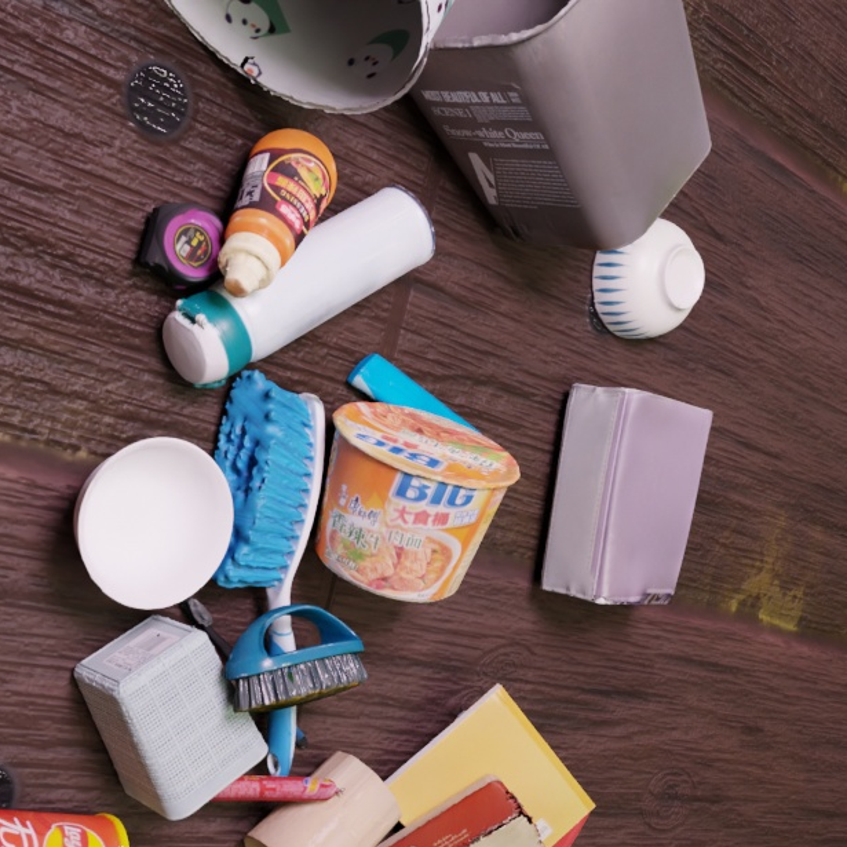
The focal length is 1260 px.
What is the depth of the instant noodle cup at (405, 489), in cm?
98.6
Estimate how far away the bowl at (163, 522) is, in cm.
88.3
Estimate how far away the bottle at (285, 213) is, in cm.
88.8
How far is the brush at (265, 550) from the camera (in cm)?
96.3
